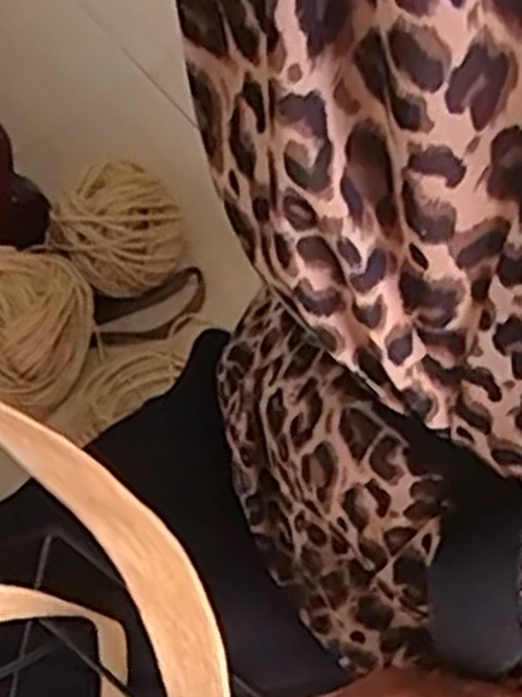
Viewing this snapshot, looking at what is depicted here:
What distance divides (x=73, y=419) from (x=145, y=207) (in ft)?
0.78

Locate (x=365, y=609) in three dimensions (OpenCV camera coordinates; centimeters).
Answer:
(4.2, 10.4, 37.5)

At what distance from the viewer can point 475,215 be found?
20.8 cm

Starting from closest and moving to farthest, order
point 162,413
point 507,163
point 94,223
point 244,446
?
point 507,163 → point 244,446 → point 162,413 → point 94,223

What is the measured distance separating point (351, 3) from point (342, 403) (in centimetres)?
16.2

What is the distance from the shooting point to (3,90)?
1.33 m

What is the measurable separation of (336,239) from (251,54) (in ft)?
0.16

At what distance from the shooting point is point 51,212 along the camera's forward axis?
1089mm

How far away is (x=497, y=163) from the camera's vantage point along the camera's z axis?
20.0cm

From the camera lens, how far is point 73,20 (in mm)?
1147

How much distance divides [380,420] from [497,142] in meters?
0.15

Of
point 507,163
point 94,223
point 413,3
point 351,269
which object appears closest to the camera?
point 413,3

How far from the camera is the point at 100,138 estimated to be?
4.540ft

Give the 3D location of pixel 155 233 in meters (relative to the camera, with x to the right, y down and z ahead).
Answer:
(-0.114, -0.123, 1.049)

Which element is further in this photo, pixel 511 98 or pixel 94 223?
pixel 94 223

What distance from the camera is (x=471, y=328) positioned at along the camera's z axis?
232 mm

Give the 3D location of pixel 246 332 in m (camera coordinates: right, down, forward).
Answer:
(-0.007, -0.007, 0.458)

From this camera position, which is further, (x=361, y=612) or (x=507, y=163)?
(x=361, y=612)

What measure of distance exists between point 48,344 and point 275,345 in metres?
0.62

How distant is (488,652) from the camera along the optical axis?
0.983 feet

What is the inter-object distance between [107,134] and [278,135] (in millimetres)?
1206

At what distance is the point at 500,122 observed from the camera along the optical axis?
0.19 meters

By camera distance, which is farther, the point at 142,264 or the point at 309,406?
the point at 142,264
